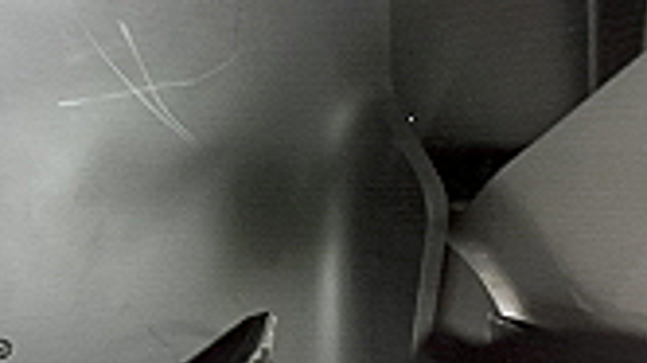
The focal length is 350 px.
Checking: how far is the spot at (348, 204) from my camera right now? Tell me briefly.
About 6.4 inches.

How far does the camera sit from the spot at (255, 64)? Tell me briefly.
Estimated at 5.9 inches.

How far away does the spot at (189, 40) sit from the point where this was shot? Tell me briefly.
That's 5.5 inches.

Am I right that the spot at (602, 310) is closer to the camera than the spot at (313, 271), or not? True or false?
True

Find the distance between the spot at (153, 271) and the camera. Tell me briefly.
The spot at (153, 271) sits about 5.9 inches away.

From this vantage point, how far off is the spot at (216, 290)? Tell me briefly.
6.2 inches.

